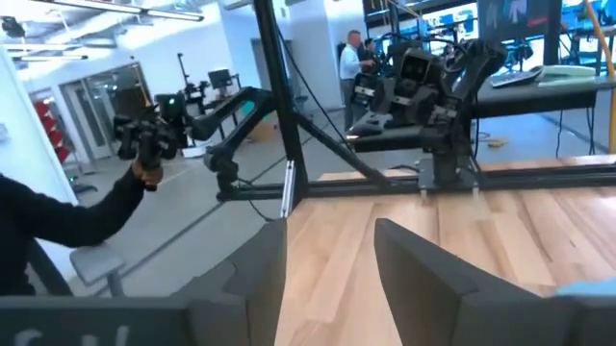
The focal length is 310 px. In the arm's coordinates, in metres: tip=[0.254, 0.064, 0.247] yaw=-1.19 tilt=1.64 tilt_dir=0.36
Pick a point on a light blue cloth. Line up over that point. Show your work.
Light blue cloth: pixel (603, 287)
Where the gripper would land: below the picture
Offset right in the picture ~ 0.295 m
Offset up in the picture ~ 0.210 m
Picture right, in the arm's axes = (cos(yaw), sin(yaw)) = (cos(-1.19), sin(-1.19)) = (0.372, -0.928)
Picture up, in the arm's axes = (-sin(yaw), cos(yaw)) = (0.928, 0.372)
Move = offset right * picture right + offset up * picture up = 0.295 * (0.372, -0.928) + 0.210 * (0.928, 0.372) = (0.305, -0.196) m
Target = tip + move = (0.254, 0.064) + (0.305, -0.196) = (0.559, -0.132) m
Distance to move = sqrt(0.305**2 + (-0.196)**2) = 0.363 m
Lined up before moving (within 0.02 m)? 0.363 >= 0.02, so no
